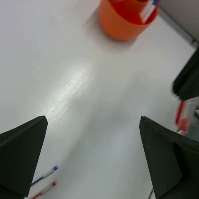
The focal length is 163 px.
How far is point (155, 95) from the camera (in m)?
0.49
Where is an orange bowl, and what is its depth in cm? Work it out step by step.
Position in the image: (124, 29)
Opposite edges: (99, 20), (153, 20)
Size in the image = 153 - 99 = 54 px
True size ≈ 14.3 cm
Distance from the camera = focal length · true size / size in the image = 163 · 14.3 / 54 = 43.2 cm
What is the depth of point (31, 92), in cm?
37.7
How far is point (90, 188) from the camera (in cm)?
37.8
